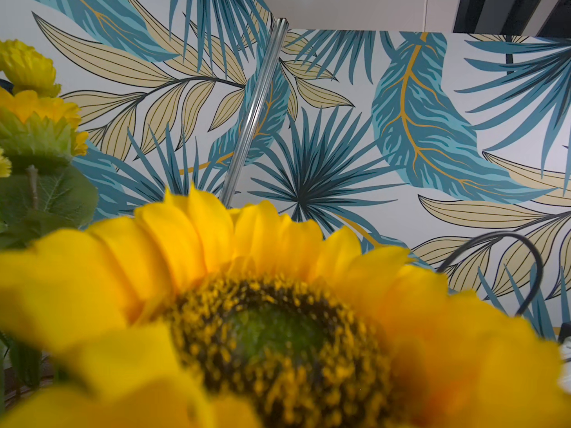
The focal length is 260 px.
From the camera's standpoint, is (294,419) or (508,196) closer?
(294,419)

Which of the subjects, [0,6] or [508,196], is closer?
[0,6]

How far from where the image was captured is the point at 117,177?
1.866ft

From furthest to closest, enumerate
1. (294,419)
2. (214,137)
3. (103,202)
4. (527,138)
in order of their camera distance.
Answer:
(214,137), (527,138), (103,202), (294,419)

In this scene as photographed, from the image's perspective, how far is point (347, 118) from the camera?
761mm

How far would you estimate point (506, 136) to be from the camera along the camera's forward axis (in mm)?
624

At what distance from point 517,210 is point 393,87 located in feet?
1.263

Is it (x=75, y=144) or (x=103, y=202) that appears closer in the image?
(x=75, y=144)

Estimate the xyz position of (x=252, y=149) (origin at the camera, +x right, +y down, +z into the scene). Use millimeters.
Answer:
(-115, -206, 889)

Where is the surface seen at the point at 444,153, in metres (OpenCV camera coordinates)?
(0.376, -0.136, 0.665)

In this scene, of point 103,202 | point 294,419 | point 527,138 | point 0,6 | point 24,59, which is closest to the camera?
point 294,419

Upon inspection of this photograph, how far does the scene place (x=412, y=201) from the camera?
689mm

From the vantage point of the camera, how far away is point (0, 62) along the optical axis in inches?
8.08

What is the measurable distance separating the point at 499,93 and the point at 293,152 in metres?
0.497

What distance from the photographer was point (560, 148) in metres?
0.591

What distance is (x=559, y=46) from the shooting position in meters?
0.597

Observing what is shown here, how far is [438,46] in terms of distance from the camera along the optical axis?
0.679 meters

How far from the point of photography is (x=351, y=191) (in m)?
0.747

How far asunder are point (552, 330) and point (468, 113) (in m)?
0.459

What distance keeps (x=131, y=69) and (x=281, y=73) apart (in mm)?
478

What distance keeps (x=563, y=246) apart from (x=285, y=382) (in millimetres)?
753

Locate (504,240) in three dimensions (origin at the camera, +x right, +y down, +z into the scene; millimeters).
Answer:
(472, 53, 618)

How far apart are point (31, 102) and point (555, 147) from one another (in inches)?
33.44
